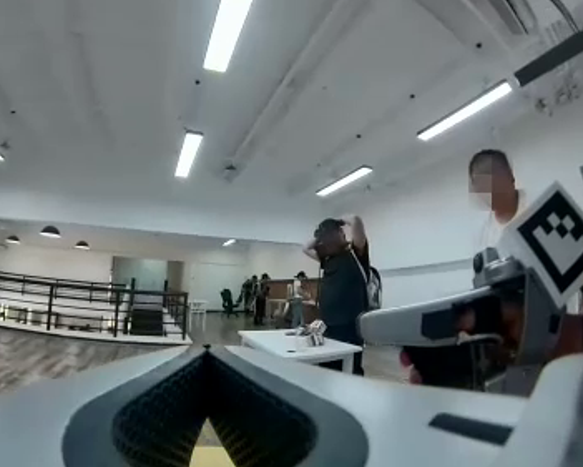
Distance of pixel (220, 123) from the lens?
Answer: 3.57 meters
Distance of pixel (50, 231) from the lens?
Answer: 3.68 meters
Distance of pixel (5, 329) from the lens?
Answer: 2.30 meters
